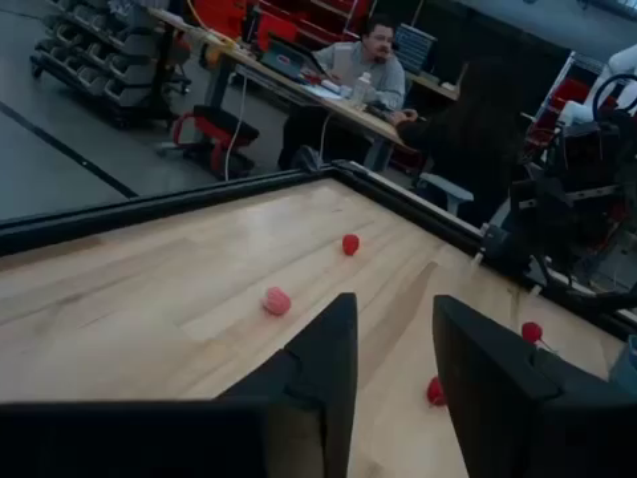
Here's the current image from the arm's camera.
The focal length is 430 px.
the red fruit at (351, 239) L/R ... left
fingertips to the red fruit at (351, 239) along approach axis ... 0.428 m
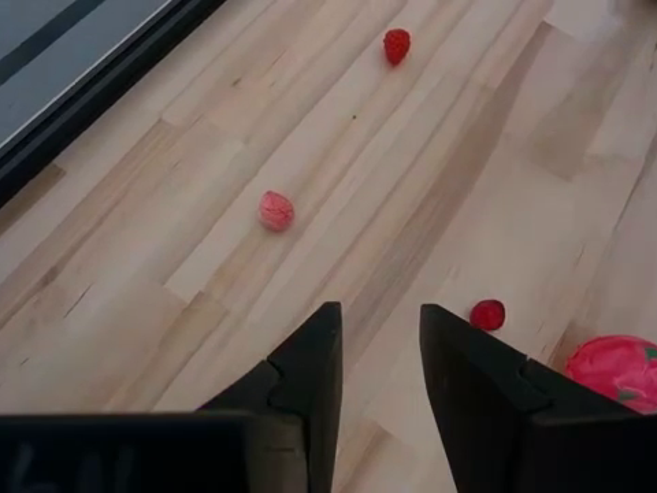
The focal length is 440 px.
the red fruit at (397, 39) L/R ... right
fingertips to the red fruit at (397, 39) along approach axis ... 0.322 m
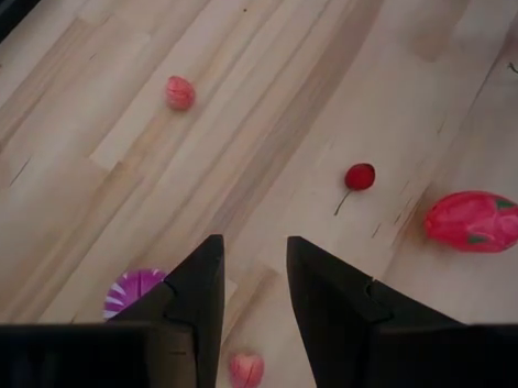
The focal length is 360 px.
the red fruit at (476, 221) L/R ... right
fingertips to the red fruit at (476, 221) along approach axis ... 0.136 m
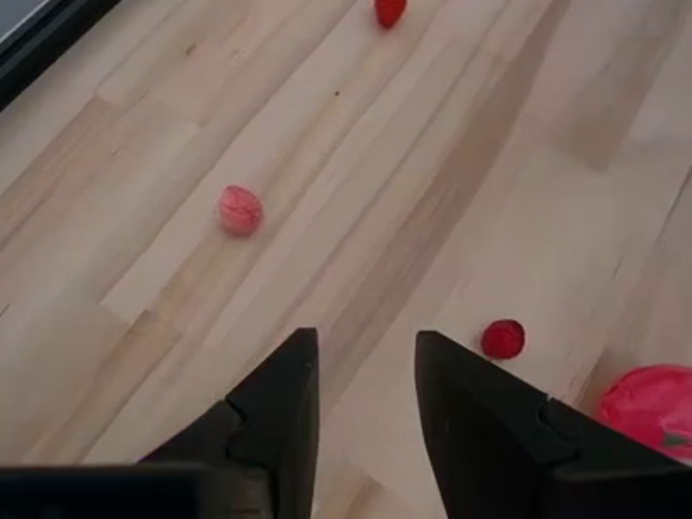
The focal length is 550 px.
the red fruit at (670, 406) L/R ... right
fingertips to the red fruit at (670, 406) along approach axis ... 0.132 m
